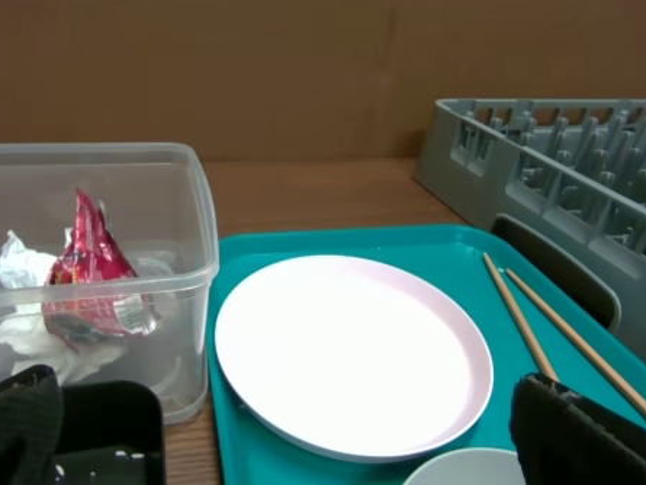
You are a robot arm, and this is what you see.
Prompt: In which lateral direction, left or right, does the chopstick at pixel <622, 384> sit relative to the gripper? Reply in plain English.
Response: To bring the tool in line with the chopstick at pixel <622, 384>, nudge it right.

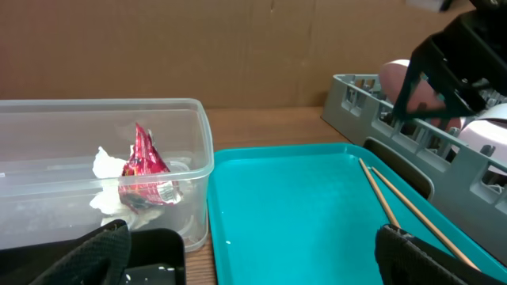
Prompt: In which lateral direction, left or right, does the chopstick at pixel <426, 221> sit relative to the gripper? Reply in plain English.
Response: To bring the tool in line with the chopstick at pixel <426, 221>, nudge it right.

